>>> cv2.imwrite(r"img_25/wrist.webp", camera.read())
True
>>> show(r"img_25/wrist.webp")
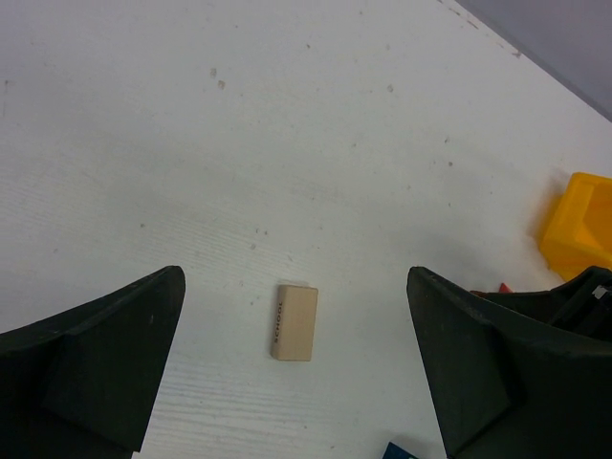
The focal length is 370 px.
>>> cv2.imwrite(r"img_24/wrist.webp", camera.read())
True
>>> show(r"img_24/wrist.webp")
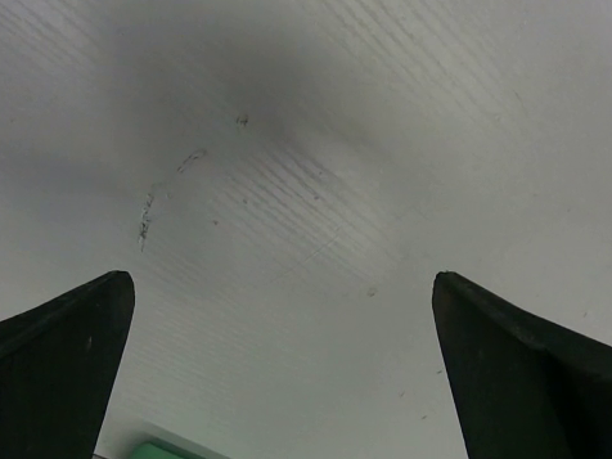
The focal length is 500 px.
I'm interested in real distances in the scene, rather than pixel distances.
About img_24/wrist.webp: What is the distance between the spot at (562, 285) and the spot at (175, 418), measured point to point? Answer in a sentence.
Between the spot at (562, 285) and the spot at (175, 418), the distance is 186 mm.
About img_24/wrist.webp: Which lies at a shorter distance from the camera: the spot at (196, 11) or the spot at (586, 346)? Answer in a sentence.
When the spot at (196, 11) and the spot at (586, 346) are compared by distance to the camera, the closer is the spot at (586, 346).
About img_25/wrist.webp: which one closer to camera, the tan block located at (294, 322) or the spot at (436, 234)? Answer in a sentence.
Looking at the tan block located at (294, 322) and the spot at (436, 234), the camera sits closer to the tan block located at (294, 322).
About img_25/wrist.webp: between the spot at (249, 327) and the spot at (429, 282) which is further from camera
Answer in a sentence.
In terms of distance to the camera, between the spot at (249, 327) and the spot at (429, 282) the larger belongs to the spot at (249, 327).
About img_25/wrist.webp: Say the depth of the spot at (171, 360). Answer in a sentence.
Seen from the camera, the spot at (171, 360) lies at a depth of 267 mm.
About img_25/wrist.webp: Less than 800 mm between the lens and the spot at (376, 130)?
yes
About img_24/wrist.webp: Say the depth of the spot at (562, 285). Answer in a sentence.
The distance from the camera to the spot at (562, 285) is 228 mm.
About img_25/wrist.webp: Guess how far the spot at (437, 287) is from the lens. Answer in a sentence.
The camera is separated from the spot at (437, 287) by 119 mm.
